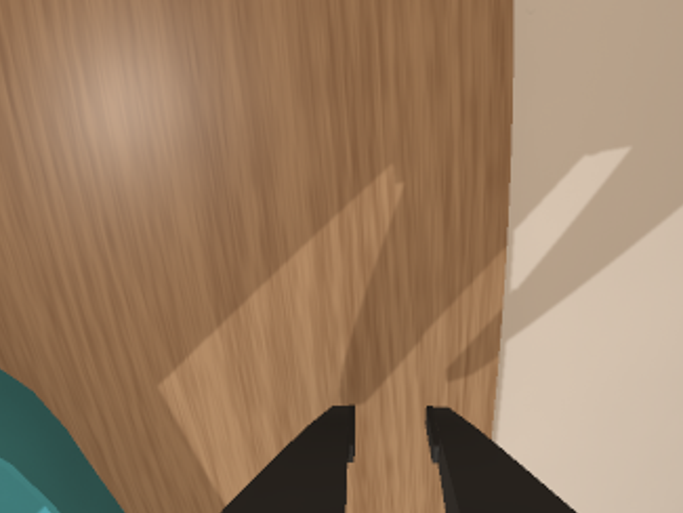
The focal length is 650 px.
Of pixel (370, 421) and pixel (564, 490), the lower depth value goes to pixel (370, 421).
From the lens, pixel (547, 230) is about 160 millimetres away.
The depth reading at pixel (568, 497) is 212 millimetres.
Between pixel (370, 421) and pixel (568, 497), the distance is 93 millimetres.
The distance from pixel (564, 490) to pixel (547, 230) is 105 millimetres.
